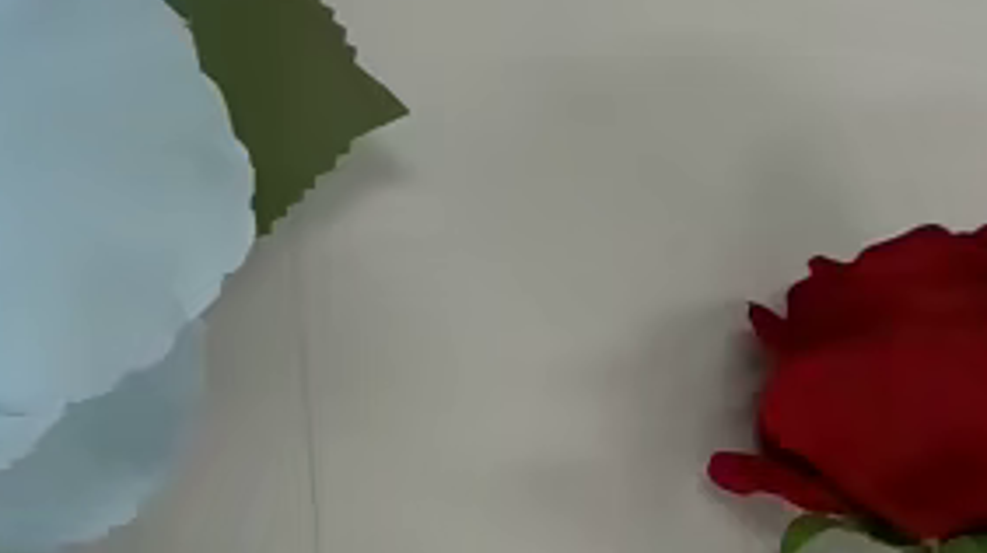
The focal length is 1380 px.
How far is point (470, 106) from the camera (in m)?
0.283
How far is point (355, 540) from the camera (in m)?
0.265
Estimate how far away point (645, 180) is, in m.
0.301
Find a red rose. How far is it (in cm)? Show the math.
Position in the image: (925, 379)
Endpoints: (920, 229), (951, 535)
Span in pixels = √((951 - 920)² + (535 - 229)²) = 308 px
Physical span ≈ 6.1 cm
Distance = focal length × physical span / span in pixels = 1380 × 6.1 / 308 = 27.3 cm
